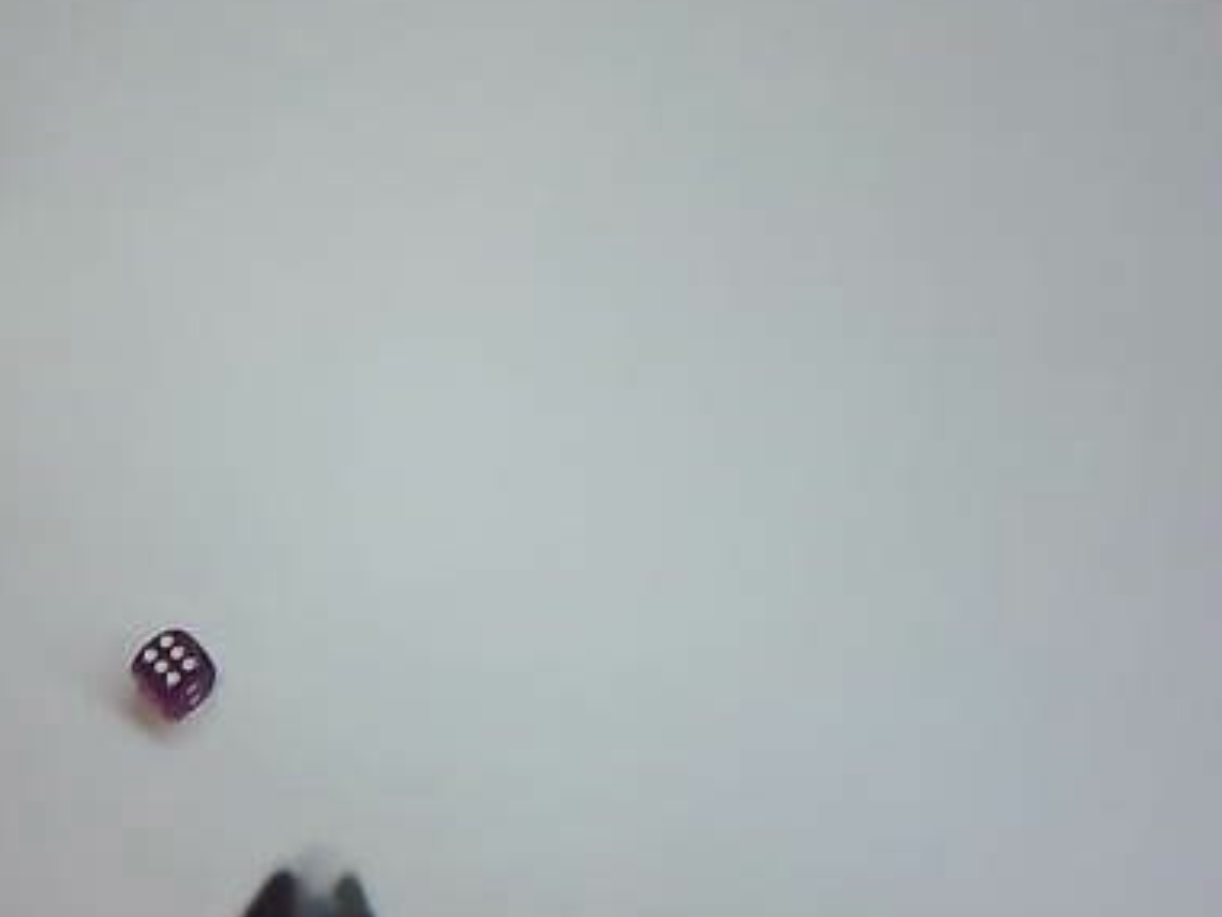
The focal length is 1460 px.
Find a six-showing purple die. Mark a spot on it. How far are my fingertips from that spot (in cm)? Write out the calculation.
Where the fingertips would meet: pixel (312, 877), depth ≈ 9.6 cm
Six-showing purple die: pixel (178, 674), depth ≈ 27.8 cm
Ahead = object depth − fingertip depth = 27.8 − 9.6 = 18.2 cm
Right of the fingertips ≈ -4.2 cm
Down from the fingertips ≈ 3.2 cm
Straight-line distance = √(ahead² + right² + down²) = √(18.2² + (-4.2)² + 3.2²) = 19.0 cm
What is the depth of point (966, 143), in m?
0.395
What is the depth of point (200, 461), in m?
0.322
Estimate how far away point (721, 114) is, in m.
0.398
